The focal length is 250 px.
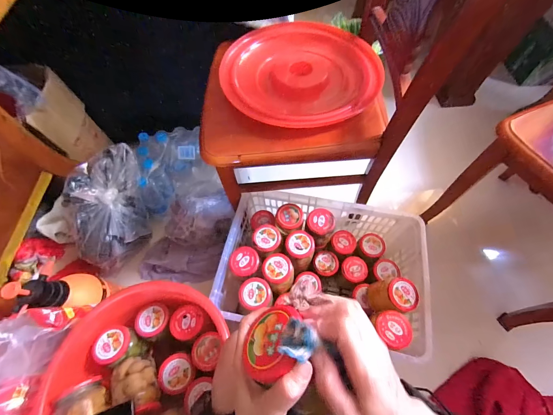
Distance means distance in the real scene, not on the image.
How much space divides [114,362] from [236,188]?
1.474 ft

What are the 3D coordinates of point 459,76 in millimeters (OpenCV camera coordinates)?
(780, -558, 1083)

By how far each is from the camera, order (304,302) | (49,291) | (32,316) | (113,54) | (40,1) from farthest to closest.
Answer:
(113,54) → (40,1) → (49,291) → (32,316) → (304,302)

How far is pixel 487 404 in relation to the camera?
2.084ft

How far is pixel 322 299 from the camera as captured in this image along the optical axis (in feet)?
0.866

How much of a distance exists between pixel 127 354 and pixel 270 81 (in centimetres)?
68.8

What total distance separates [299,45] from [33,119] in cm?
73.7

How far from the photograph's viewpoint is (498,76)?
1.345 m

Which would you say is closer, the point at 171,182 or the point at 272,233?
the point at 272,233

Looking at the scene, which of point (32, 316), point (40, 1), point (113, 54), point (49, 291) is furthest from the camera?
point (113, 54)

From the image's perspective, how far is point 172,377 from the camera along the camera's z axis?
524 mm

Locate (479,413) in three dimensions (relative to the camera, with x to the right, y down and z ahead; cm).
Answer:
(50.1, 50.7, 62.6)

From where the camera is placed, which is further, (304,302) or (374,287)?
(374,287)

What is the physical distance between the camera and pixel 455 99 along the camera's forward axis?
1.160 metres

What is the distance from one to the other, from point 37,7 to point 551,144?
1.376 meters

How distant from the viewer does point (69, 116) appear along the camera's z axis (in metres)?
0.823

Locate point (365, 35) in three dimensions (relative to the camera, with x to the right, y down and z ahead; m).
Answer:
(0.230, -0.444, 0.656)

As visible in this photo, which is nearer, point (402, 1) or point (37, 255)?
point (402, 1)

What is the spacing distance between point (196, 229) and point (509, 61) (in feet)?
5.580

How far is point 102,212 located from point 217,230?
1.056 feet

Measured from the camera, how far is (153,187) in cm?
82.5

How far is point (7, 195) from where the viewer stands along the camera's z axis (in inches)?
25.69

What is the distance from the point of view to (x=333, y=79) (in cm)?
60.5
